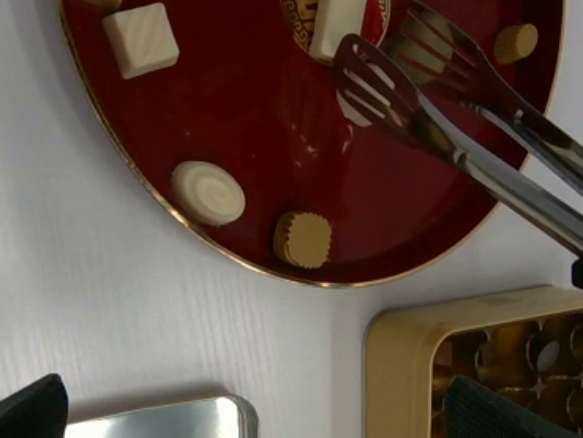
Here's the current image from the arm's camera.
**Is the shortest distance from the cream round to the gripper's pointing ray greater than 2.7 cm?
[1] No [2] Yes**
[2] Yes

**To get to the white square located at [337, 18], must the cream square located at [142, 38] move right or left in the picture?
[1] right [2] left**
[1] right

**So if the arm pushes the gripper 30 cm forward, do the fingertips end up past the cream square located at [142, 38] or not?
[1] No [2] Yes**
[2] Yes

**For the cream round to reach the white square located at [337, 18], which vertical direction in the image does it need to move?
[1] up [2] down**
[1] up

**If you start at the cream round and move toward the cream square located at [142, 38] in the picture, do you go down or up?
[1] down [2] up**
[2] up

